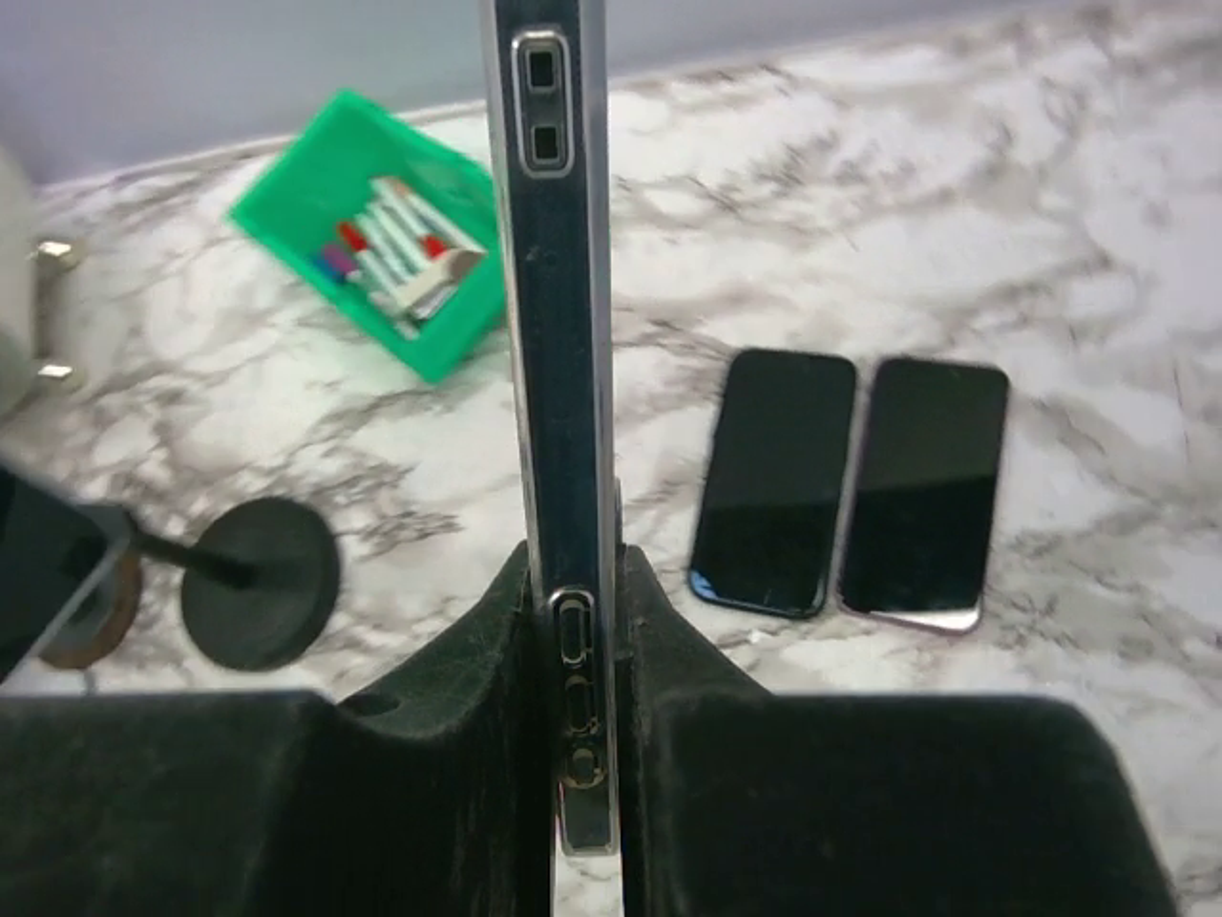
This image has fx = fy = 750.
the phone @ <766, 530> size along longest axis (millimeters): 149
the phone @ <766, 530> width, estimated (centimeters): 7
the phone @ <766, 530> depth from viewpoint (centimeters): 41
